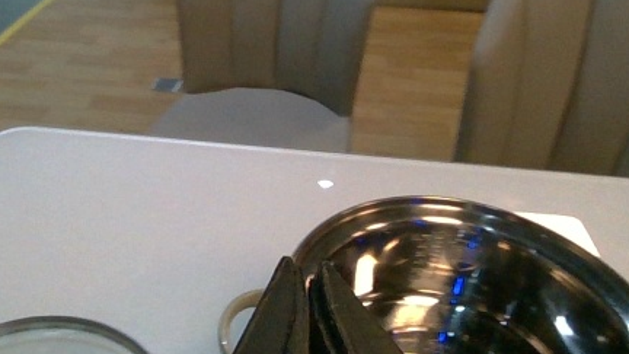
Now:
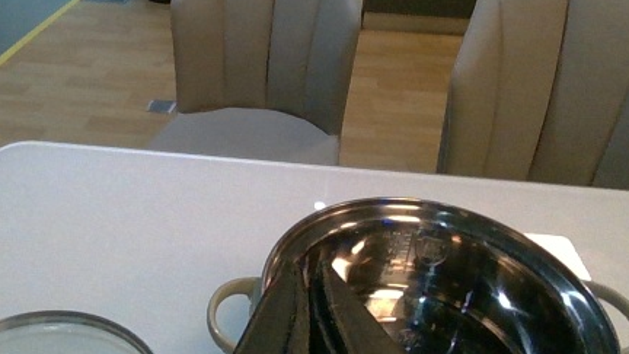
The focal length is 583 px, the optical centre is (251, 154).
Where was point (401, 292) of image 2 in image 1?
[434, 299]
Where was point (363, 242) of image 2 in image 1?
[391, 244]
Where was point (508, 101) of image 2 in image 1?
[532, 82]
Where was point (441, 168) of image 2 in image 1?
[459, 153]
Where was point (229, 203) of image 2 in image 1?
[239, 194]
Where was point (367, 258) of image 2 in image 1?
[398, 261]
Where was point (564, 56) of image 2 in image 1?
[592, 34]
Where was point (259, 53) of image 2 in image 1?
[268, 31]
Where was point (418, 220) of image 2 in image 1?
[458, 223]
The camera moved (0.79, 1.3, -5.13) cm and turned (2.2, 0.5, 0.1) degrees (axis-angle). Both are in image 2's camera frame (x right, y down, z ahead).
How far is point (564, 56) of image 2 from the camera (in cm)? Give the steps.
Match in image 1: (592, 34)
Lens distortion: small
Without the rotation = (592, 34) rotated by (-2.2, -0.5, -0.1) degrees = (583, 57)
Parallax in x = 583 - 564 = 19 px
Pixels from centre = 583 - 251 = 332 px
Depth = (focal length * move right - pixels from centre * move ahead) / parallax = (583 * 0.79 - 332 * (-5.13)) / 19 = (460.57 - (-1703.16)) / 19 = 2163.73 / 19 = 113.9 cm
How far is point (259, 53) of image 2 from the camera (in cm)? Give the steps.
Match in image 1: (268, 31)
Lens distortion: small
Without the rotation = (268, 31) rotated by (-2.2, -0.5, -0.1) degrees = (263, 54)
Parallax in x = 263 - 259 = 4 px, too small to triangulate
Estimated depth: about 154.1 cm
